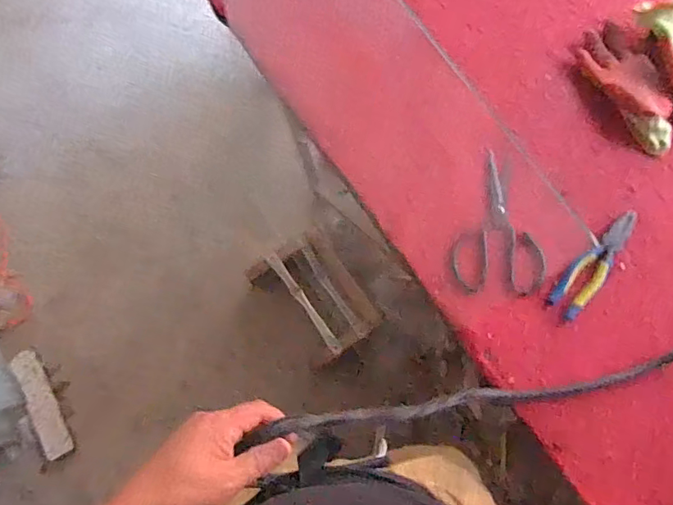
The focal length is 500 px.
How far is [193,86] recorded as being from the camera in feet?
5.999

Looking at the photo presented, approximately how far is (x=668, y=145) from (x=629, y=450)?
46.5 centimetres

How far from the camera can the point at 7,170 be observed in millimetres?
1809

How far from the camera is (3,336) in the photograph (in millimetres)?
1615

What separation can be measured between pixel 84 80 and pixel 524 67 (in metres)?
1.635

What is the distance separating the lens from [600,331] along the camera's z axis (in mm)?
700

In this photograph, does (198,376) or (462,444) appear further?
(198,376)

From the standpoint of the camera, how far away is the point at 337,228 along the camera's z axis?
148.7 centimetres

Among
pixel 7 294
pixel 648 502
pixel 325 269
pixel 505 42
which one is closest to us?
pixel 648 502

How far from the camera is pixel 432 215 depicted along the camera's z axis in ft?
2.467

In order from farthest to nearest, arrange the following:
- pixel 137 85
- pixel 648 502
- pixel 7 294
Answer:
pixel 137 85
pixel 7 294
pixel 648 502

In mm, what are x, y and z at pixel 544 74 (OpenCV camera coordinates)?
(341, -290, 813)

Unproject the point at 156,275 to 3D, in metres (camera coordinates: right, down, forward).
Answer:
(-0.603, 0.082, 1.703)

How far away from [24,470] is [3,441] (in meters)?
0.105

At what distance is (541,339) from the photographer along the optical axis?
70.1cm

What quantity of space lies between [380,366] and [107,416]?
0.888 metres

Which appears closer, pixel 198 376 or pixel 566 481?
pixel 566 481

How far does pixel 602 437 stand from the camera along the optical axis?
67.1 centimetres

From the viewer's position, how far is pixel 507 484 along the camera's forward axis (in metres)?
0.684

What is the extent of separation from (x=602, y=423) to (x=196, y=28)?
1767mm

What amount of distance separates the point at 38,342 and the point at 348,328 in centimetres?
102.0

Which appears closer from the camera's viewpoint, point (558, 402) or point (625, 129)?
point (558, 402)

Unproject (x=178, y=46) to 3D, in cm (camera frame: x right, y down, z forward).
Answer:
(-56.0, -73.1, 185.1)
